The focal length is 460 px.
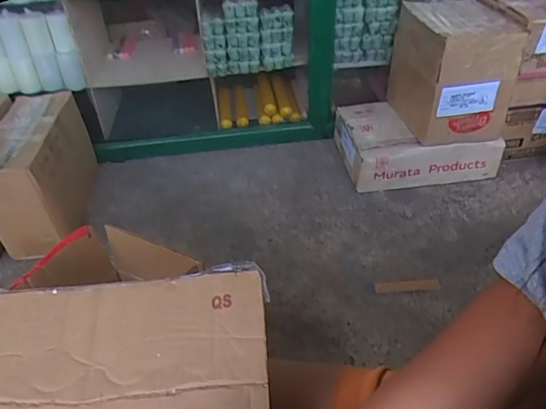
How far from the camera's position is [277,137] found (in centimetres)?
169.8

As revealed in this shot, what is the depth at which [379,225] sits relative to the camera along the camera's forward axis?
1.386 metres

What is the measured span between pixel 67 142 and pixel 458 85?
3.853ft

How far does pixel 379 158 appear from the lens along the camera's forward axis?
4.752ft

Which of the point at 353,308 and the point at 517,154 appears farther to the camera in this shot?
the point at 517,154

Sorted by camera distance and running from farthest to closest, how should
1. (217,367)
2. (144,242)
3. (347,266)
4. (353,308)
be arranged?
(347,266) > (353,308) > (144,242) > (217,367)

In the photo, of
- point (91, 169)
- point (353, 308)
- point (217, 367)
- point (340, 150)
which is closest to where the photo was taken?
point (217, 367)

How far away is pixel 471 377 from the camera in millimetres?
320

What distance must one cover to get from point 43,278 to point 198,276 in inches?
20.61

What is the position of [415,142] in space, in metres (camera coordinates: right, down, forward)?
(0.466, -0.204, 1.493)

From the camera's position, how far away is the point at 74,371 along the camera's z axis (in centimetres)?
42.7

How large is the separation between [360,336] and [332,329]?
0.068 metres

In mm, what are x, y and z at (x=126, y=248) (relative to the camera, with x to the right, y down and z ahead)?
(-301, 91, 948)

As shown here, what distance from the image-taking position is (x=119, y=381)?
1.381 feet

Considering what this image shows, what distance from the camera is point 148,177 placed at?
154.3cm

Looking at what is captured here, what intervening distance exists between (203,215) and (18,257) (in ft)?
1.727

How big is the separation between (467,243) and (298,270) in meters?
0.536

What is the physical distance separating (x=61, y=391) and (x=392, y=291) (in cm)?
93.7

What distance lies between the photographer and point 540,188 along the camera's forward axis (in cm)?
159.6

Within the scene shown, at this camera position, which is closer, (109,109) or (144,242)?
(144,242)

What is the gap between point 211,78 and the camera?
1.520 m

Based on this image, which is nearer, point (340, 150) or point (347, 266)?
point (347, 266)

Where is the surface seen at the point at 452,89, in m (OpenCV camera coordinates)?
(0.556, -0.358, 1.414)
